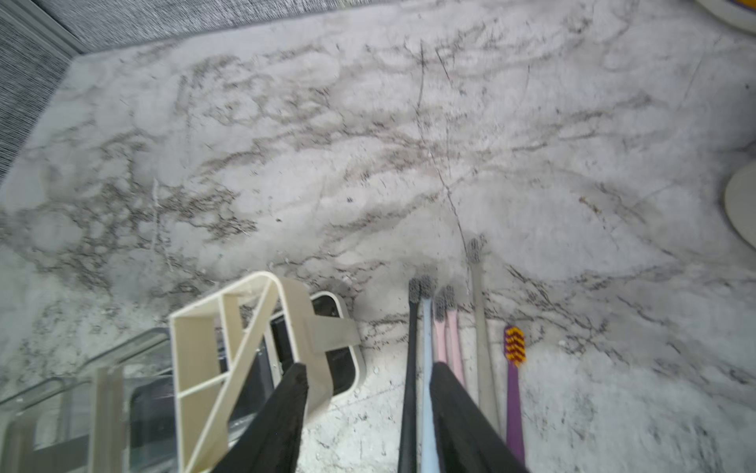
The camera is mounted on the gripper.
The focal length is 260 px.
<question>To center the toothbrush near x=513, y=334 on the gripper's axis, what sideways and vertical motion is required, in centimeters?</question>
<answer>The sideways and vertical offset from the gripper's axis to the toothbrush near x=513, y=334 is 10.8 cm to the right and 6.6 cm down.</answer>
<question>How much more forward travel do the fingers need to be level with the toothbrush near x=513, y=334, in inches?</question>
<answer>Still 3.3 in.</answer>
